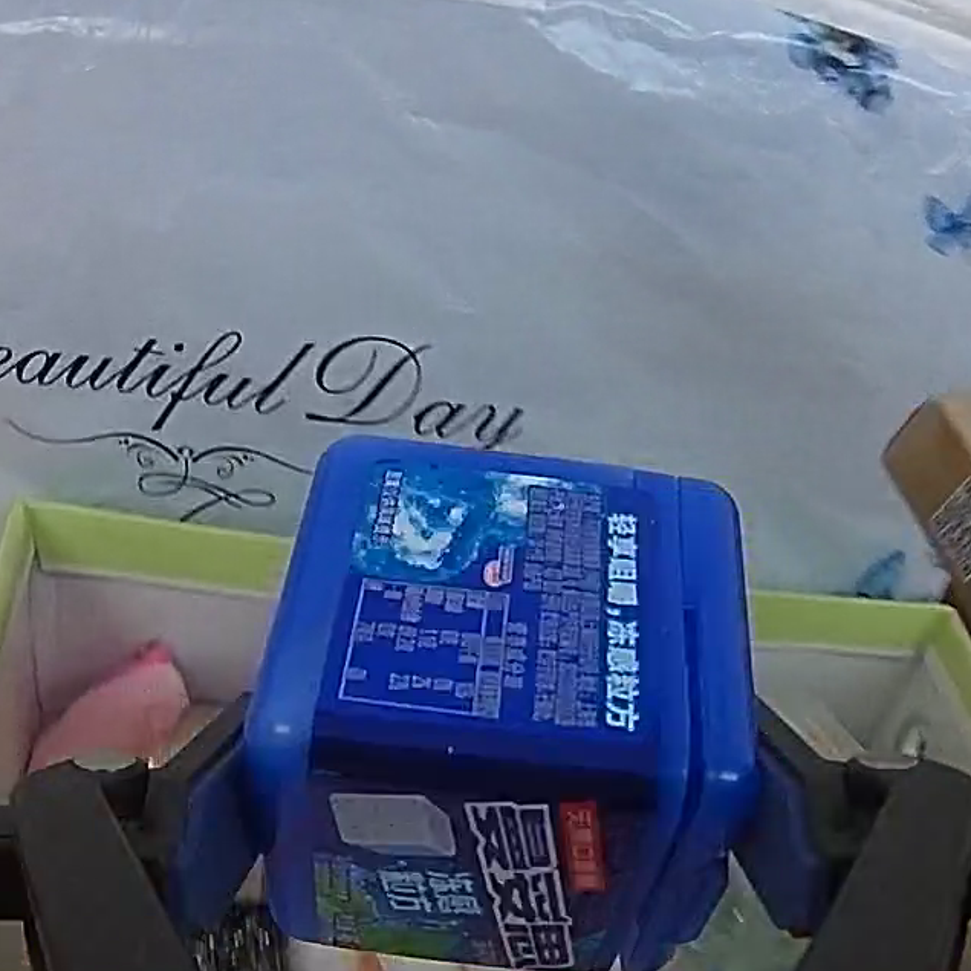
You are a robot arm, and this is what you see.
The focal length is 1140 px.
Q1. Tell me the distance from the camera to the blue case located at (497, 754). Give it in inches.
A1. 4.5 inches

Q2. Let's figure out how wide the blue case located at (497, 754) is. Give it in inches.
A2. 2.1 inches

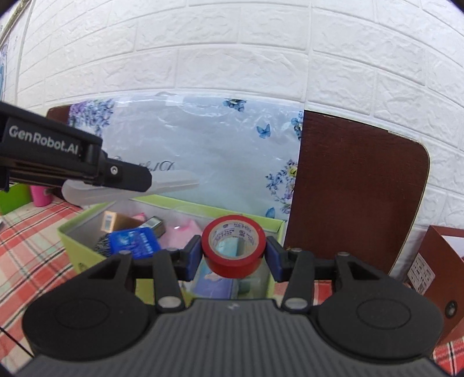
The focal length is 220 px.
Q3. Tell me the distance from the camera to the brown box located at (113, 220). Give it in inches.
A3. 10.3 inches

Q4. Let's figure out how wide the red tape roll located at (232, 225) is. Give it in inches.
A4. 1.5 inches

